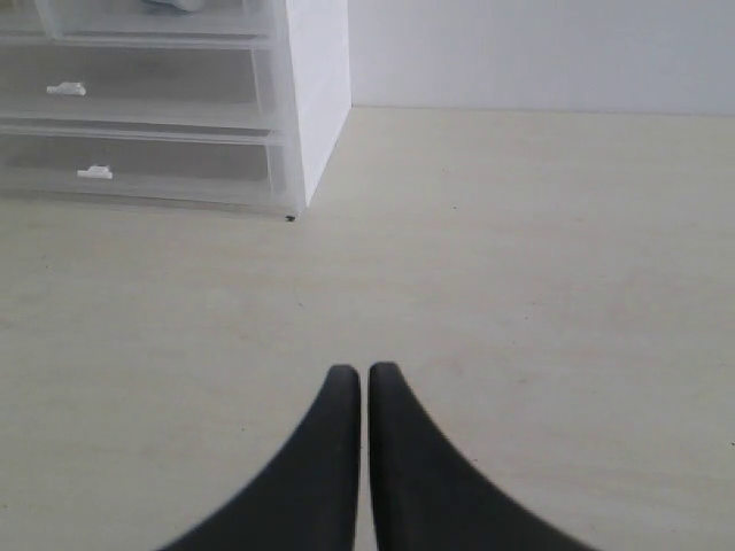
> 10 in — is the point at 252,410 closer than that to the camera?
nope
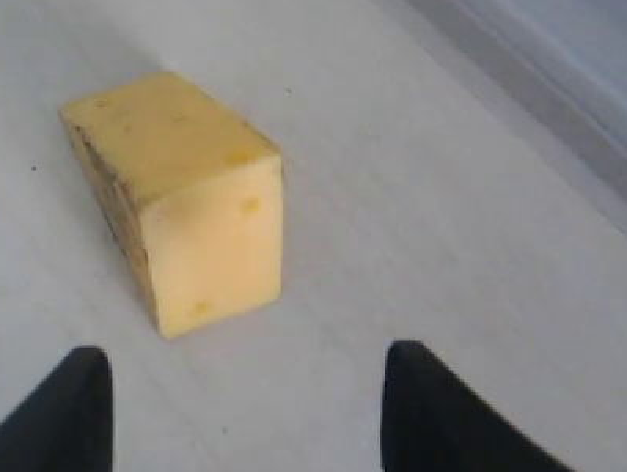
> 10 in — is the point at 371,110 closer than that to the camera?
yep
